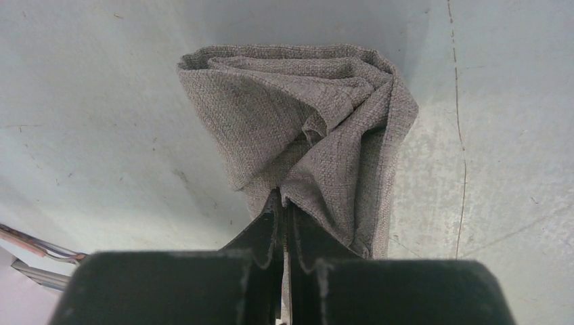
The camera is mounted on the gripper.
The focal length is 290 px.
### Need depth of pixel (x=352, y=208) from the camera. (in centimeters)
~12.2 centimeters

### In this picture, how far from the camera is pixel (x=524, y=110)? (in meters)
~0.107 meters

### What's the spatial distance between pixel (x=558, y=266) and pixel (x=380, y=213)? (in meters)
~0.113 meters

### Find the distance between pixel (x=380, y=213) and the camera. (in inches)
~4.9 inches

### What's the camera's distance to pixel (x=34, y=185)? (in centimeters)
~28.4 centimeters

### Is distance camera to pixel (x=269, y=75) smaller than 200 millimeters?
yep

